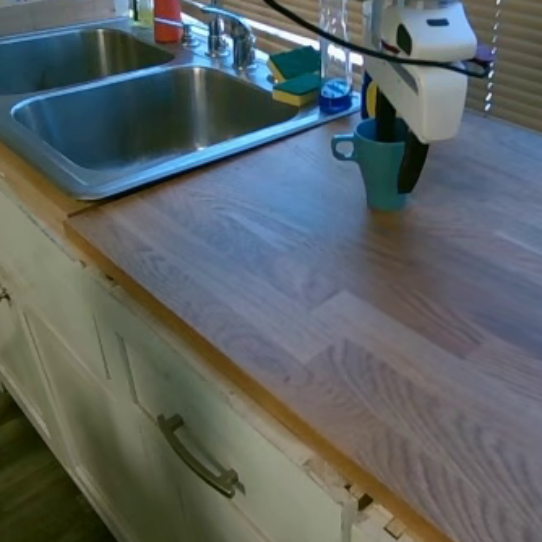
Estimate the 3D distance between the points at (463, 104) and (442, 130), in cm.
3.1
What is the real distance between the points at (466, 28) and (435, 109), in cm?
8.0
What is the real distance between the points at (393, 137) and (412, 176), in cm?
7.8
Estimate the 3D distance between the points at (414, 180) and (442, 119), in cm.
12.1
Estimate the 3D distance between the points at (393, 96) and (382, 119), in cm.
6.9
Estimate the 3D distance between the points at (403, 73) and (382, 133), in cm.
11.3
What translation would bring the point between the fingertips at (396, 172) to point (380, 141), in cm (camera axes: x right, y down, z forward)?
-1.9, -3.8, 1.1
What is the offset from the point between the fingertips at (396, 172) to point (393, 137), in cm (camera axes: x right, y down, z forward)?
-0.3, -4.3, 0.9
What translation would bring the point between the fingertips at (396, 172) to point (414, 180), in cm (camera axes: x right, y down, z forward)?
1.7, 1.2, -4.0
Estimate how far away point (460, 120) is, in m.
0.61
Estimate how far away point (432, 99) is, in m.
0.59
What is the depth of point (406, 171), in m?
0.69
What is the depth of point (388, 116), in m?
0.74
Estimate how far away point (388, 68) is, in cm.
68.2
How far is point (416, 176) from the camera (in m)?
0.70
